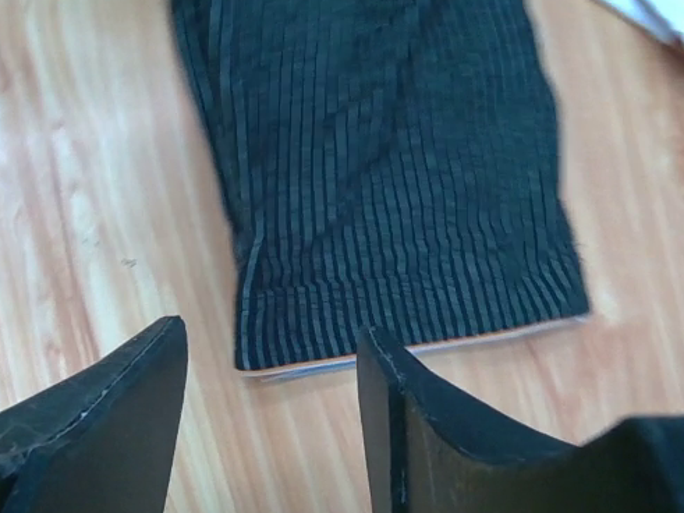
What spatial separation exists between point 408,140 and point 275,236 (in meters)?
0.07

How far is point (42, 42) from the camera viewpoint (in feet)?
0.73

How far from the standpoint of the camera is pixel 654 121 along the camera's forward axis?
0.31 metres

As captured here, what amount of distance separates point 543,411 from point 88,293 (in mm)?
202

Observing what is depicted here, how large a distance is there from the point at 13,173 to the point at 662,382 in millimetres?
301

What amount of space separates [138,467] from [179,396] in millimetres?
35

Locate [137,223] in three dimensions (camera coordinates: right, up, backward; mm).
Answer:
(-80, 13, -226)

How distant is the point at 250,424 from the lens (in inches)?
9.14

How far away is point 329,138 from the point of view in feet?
0.80

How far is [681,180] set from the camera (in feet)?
1.02

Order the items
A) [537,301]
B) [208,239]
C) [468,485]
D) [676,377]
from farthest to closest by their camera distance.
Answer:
1. [676,377]
2. [537,301]
3. [208,239]
4. [468,485]

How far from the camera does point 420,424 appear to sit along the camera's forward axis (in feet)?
0.28

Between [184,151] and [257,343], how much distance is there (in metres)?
0.08

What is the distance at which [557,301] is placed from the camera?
260 millimetres

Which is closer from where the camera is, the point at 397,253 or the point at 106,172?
the point at 106,172

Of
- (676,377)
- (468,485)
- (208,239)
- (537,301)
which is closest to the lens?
(468,485)

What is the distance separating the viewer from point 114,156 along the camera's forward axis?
0.23m

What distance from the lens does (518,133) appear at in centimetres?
26.4

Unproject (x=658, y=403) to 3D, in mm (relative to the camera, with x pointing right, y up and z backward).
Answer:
(149, -70, -294)

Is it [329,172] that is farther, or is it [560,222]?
[560,222]

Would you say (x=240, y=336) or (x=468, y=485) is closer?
(x=468, y=485)

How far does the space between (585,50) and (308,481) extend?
0.24 meters

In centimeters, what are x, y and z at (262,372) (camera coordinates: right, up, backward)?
(-3.0, -4.3, -21.9)
